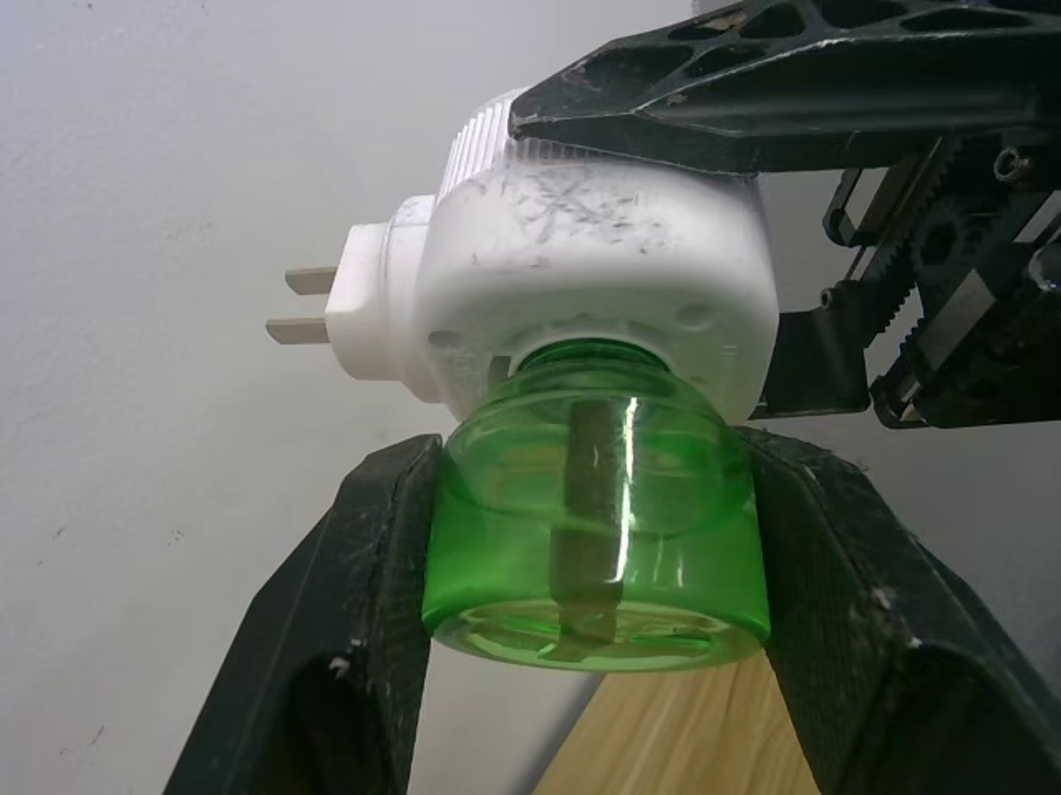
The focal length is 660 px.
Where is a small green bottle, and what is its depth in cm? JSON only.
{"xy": [594, 534], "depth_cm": 6.9}
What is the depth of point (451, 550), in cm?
7.4
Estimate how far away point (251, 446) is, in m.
0.224
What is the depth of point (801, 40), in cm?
7.8
